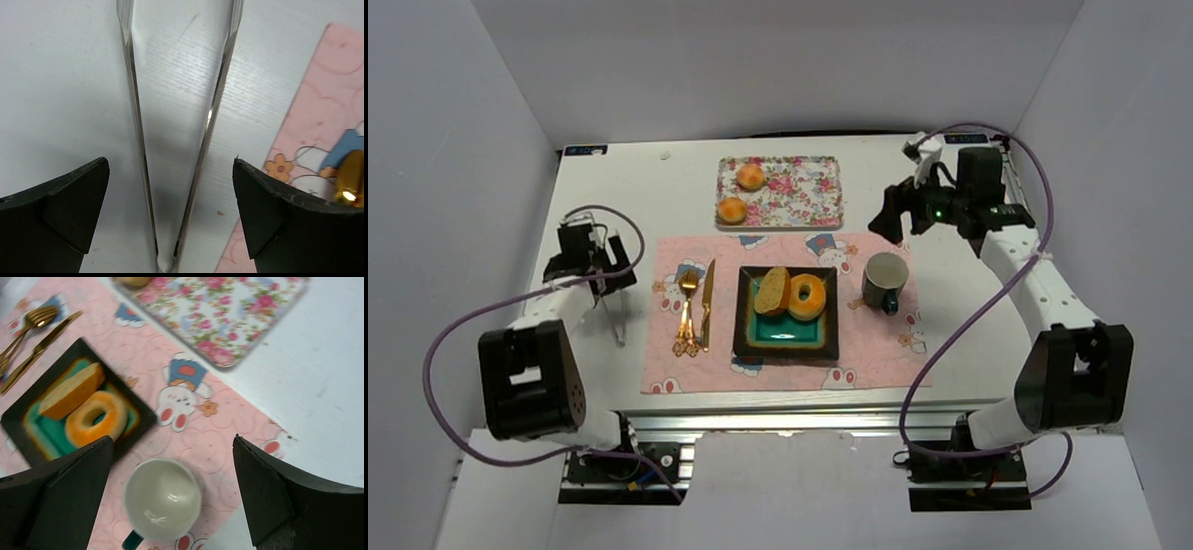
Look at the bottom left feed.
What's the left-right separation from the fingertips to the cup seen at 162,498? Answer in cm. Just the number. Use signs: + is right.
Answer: -1.8
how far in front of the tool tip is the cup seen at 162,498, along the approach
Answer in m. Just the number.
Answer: 0.014
